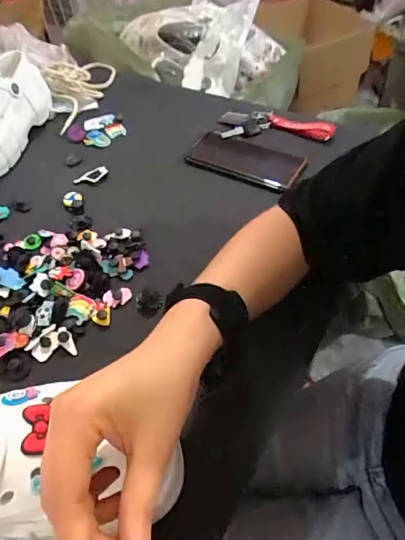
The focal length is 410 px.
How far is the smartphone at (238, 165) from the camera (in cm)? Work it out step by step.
Opposite edges: (193, 145), (298, 177)
True size across the view ~ 15.4 cm
Size in the image = sqrt((298 - 193)**2 + (177 - 145)**2) = 110 px
Distance = focal length * true size / size in the image = 410 * 15.4 / 110 = 57.4 cm
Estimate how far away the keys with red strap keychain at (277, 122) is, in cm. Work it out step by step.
Opposite edges: (218, 123), (336, 128)
True size across the view ~ 17.7 cm
Size in the image = sqrt((336 - 218)**2 + (128 - 123)**2) = 118 px
Distance = focal length * true size / size in the image = 410 * 17.7 / 118 = 61.5 cm
